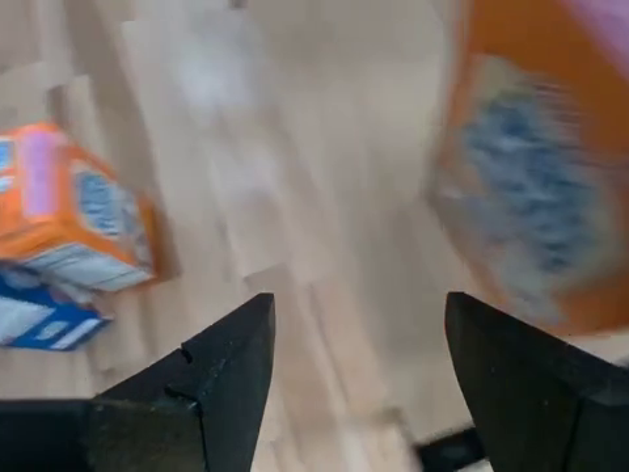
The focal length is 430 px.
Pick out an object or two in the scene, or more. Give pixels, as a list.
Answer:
- orange box [592, 184]

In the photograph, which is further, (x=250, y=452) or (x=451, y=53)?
(x=451, y=53)

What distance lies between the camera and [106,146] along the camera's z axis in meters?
0.388

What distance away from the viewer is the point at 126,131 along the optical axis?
0.390 metres

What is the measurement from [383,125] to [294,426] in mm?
215

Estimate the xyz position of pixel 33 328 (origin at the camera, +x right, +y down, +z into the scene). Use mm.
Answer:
(-179, 59, 273)

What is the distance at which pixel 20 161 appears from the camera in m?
0.237

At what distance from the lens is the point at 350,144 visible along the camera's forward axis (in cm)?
19.3

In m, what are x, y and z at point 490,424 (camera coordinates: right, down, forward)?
(0.034, 0.037, 0.081)

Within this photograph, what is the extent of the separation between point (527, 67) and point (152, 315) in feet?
1.057

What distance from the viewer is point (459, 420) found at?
0.500 feet

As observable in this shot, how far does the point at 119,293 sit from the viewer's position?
13.48 inches

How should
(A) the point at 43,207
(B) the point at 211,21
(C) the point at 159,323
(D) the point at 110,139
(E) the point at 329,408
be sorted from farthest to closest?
(B) the point at 211,21, (D) the point at 110,139, (C) the point at 159,323, (E) the point at 329,408, (A) the point at 43,207

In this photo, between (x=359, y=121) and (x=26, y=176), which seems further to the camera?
(x=26, y=176)

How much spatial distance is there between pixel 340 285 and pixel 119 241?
158 millimetres

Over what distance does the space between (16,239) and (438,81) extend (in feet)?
0.756

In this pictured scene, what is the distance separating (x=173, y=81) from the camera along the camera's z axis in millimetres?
402

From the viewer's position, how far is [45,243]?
235mm
